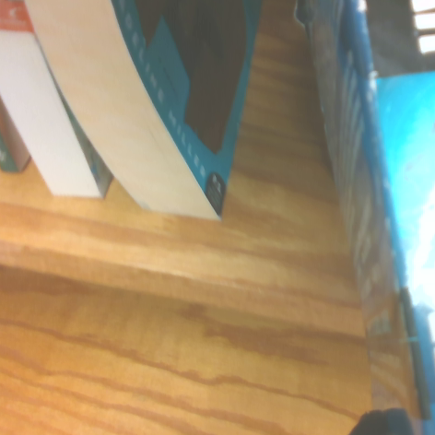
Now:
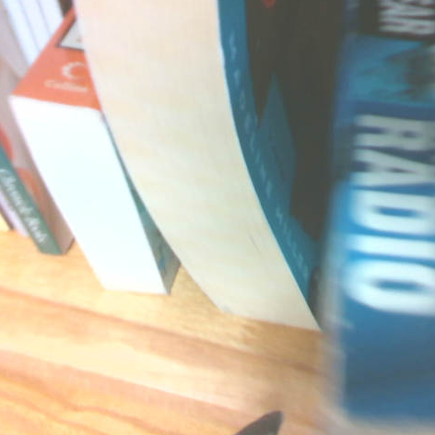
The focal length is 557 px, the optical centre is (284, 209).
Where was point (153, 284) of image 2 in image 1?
[90, 187]
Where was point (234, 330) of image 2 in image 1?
[156, 222]
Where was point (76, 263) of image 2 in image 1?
[31, 179]
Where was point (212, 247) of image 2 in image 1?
[127, 146]
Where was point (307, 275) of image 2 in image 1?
[204, 174]
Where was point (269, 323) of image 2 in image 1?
[184, 216]
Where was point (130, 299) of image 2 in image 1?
[74, 202]
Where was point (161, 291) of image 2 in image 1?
[97, 194]
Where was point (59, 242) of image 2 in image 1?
[16, 161]
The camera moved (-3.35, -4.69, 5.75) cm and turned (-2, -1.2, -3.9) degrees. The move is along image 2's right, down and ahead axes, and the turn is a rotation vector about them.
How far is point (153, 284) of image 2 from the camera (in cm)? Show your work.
Same point in image 1: (90, 187)
Lens distortion: small
Corrected for the turn = (90, 187) rotated by (2, 1.2, 3.9) degrees = (105, 155)
Disparity in y = 155 - 284 = -129 px
Pixels from centre = 155 - 209 = -54 px
Depth = (focal length * move down - pixels from centre * move ahead) / disparity = (557 * (-4.69) - (-54) * 5.75) / (-129) = (-2612.33 - (-310.5)) / (-129) = -2301.83 / (-129) = 17.8 cm
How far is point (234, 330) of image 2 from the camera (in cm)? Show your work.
Same point in image 1: (156, 222)
Lens distortion: small
Corrected for the turn = (156, 222) rotated by (2, 1.2, 3.9) degrees = (168, 194)
Disparity in y = 194 - 330 = -136 px
Pixels from centre = 194 - 209 = -15 px
Depth = (focal length * move down - pixels from centre * move ahead) / disparity = (557 * (-4.69) - (-15) * 5.75) / (-136) = (-2612.33 - (-86.25)) / (-136) = -2526.08 / (-136) = 18.6 cm
